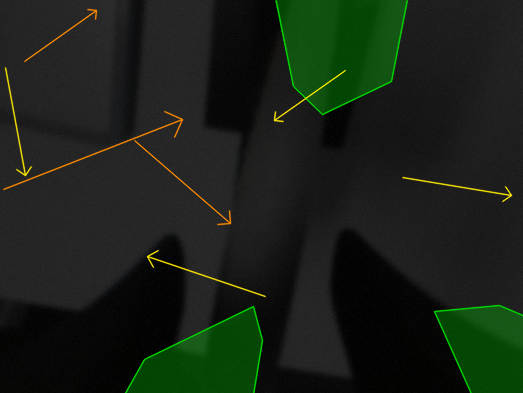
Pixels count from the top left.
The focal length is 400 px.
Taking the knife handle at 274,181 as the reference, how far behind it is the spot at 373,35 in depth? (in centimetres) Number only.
11.9

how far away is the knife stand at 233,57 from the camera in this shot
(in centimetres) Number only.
20.5

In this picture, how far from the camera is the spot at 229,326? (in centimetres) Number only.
9.2

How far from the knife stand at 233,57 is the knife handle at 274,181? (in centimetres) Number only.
14.0

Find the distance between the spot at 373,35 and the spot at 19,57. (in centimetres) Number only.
18.1

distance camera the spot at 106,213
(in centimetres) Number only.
25.7

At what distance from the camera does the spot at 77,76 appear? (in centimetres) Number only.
21.1

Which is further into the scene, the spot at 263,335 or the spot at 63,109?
spot at 63,109

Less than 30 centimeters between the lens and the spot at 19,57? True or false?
True

